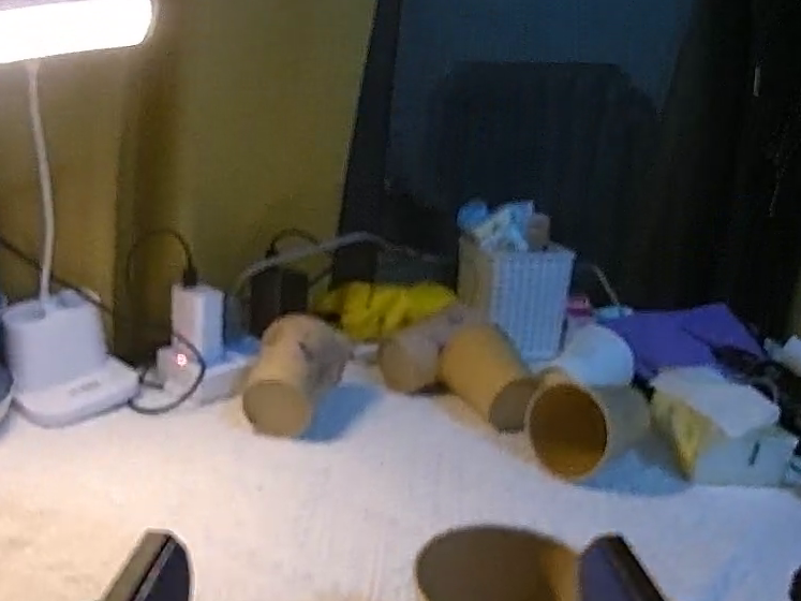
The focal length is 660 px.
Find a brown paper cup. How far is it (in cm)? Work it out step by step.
Location: (481, 365)
Endpoints: (467, 403), (515, 348)
Apparent size = √((515 - 467)² + (403 - 348)²) = 73 px
Real size ≈ 6.1 cm
Distance from the camera = focal length × real size / apparent size = 660 × 6.1 / 73 = 55.2 cm
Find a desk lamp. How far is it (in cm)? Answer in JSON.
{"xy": [64, 369], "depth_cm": 50.0}
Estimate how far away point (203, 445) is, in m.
0.46
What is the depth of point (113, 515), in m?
0.37
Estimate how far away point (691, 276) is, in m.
1.29
